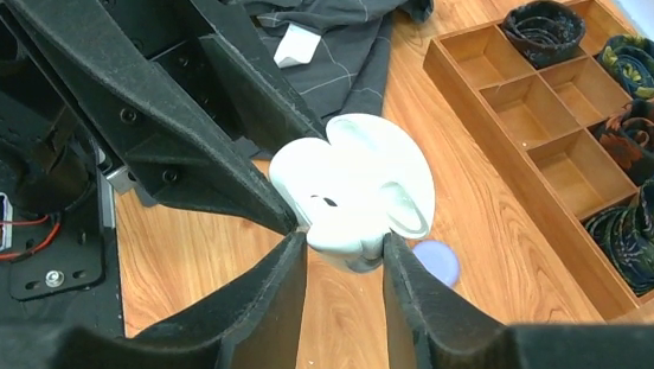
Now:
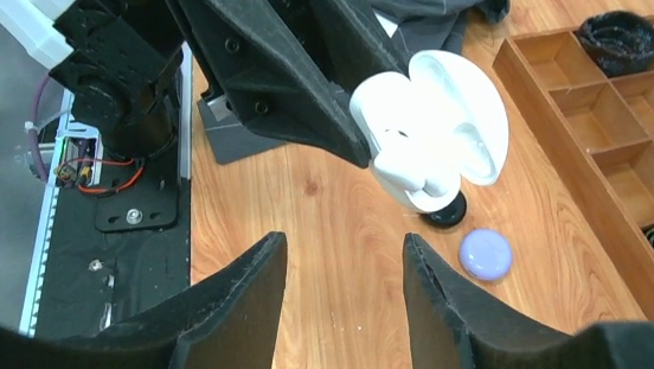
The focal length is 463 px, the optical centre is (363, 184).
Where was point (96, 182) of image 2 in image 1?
[8, 245]
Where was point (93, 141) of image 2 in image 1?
[0, 199]
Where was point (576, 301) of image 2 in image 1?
[526, 301]
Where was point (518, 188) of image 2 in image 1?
[459, 191]
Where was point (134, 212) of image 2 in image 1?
[54, 274]
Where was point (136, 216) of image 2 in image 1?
[57, 278]
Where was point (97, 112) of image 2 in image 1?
out of view
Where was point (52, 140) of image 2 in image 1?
out of view
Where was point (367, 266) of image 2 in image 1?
[313, 295]
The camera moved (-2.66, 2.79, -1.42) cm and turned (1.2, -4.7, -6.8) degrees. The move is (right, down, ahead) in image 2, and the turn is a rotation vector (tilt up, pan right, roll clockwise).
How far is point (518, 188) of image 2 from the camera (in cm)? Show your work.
Same point in image 1: (459, 191)
Lens distortion: small
Corrected for the turn = (459, 191) rotated by (-1.2, 4.7, 6.8) degrees = (497, 215)
Parallax in y = 215 - 188 = 27 px
Pixels from centre = 215 - 184 = 31 px
Depth = (focal length * move down - pixels from centre * move ahead) / parallax = (463 * 2.79 - 31 * (-1.42)) / 27 = (1291.77 - (-44.02)) / 27 = 1335.79 / 27 = 49.5 cm
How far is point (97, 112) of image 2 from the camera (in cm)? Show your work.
Same point in image 1: out of view, so can't triangulate
Depth: about 35.5 cm
